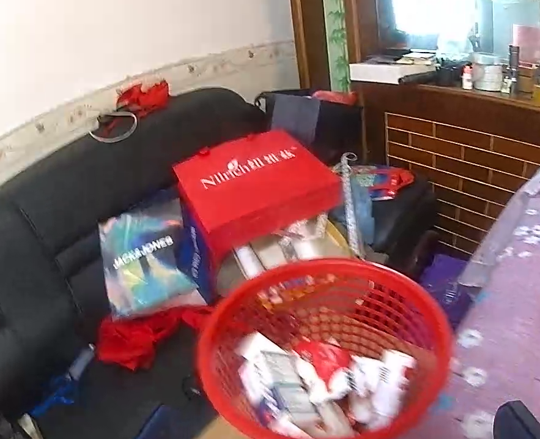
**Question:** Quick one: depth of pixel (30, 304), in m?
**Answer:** 0.813 m

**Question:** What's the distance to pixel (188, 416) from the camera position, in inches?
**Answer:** 25.6 in

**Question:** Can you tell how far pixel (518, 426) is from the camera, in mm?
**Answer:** 73 mm

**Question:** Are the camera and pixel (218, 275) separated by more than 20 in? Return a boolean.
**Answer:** True

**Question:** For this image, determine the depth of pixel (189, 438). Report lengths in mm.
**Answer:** 611 mm

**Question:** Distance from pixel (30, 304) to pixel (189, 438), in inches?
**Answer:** 21.6 in

